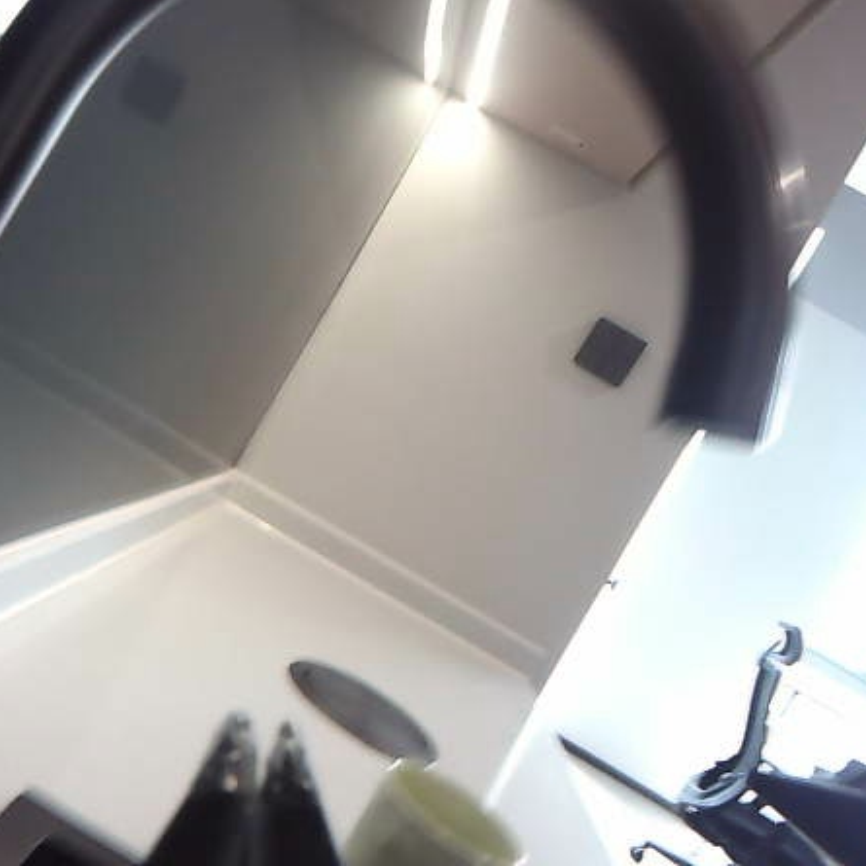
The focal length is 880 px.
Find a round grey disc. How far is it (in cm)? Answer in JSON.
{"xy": [360, 709], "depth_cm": 86.2}
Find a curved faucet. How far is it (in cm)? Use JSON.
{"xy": [2, 187], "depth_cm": 21.3}
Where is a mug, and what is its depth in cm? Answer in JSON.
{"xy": [433, 833], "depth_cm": 47.4}
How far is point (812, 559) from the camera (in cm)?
376.6
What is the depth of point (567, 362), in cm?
138.8
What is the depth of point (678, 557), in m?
3.83
